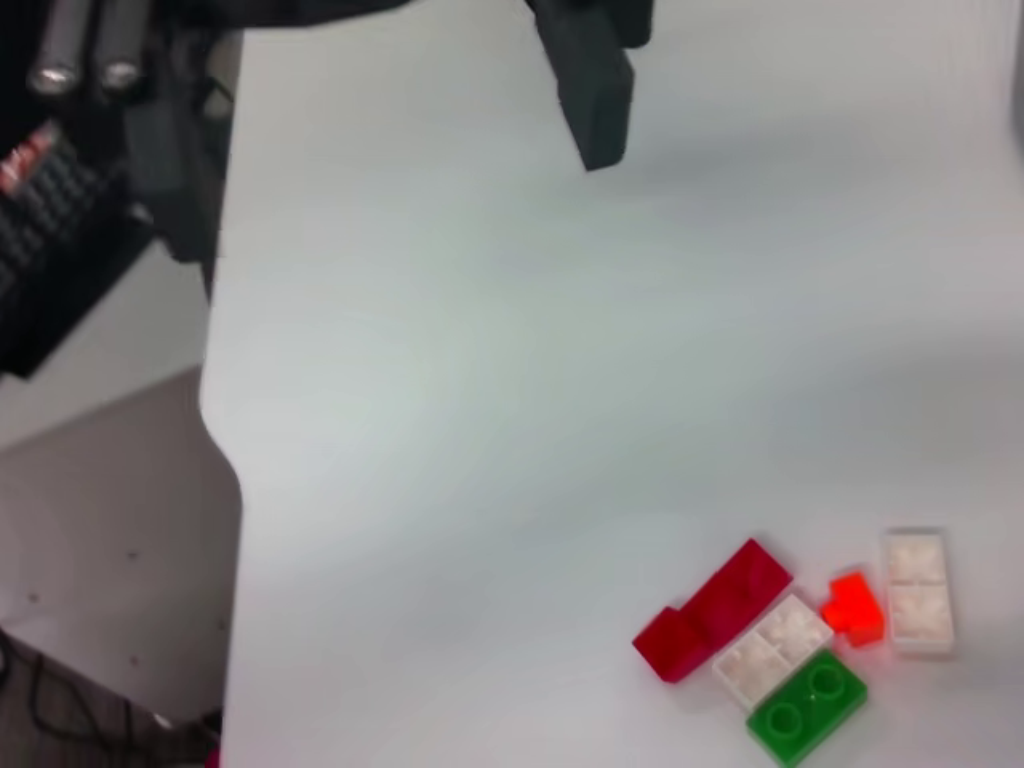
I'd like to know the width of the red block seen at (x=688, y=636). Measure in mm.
16
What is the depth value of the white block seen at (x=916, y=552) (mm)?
285
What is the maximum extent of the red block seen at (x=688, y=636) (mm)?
48
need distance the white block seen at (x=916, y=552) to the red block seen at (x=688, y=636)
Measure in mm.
70
